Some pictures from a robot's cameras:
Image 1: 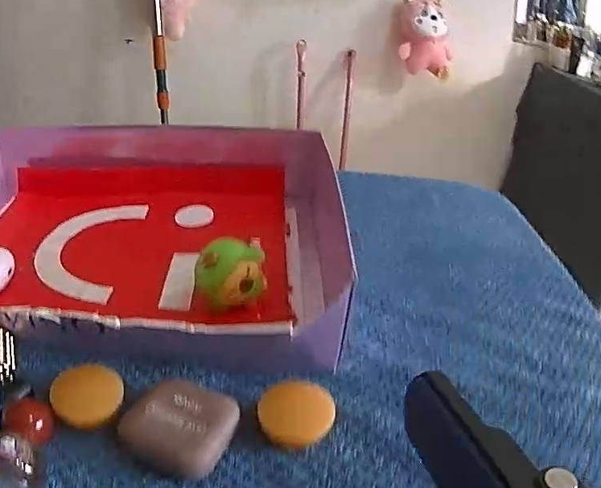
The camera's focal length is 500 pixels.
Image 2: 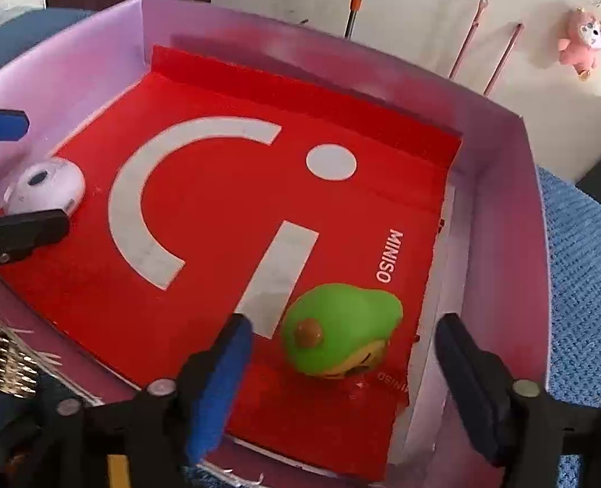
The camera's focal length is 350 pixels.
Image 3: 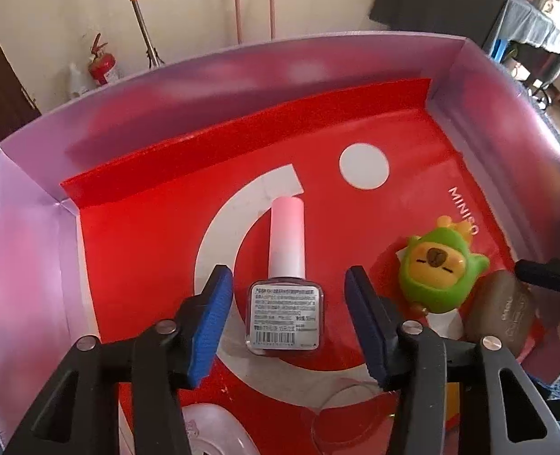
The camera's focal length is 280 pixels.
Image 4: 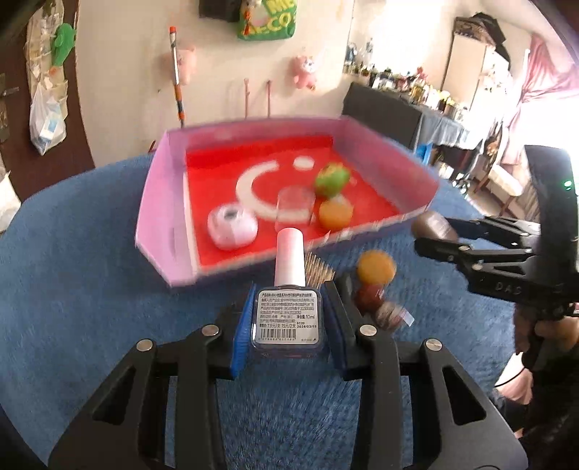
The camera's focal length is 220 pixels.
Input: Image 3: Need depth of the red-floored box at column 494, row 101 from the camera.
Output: 137 mm
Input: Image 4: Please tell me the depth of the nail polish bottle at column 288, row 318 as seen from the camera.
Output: 96 mm
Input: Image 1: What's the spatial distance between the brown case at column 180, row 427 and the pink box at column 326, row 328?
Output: 87 mm
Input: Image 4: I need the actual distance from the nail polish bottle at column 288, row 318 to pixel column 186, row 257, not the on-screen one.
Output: 140 mm
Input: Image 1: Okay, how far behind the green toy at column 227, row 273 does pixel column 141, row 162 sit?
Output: 138 mm
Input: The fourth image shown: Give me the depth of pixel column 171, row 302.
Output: 164 mm
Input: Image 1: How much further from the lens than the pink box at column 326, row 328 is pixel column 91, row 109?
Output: 1180 mm
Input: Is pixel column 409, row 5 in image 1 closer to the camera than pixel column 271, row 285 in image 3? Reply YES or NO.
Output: NO
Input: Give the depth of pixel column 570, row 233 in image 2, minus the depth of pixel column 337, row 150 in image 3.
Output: 62 mm
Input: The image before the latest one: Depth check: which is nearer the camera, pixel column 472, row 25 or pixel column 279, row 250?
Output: pixel column 279, row 250
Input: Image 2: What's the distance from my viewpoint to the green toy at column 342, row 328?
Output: 111 mm
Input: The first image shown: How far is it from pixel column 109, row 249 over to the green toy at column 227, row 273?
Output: 127 mm
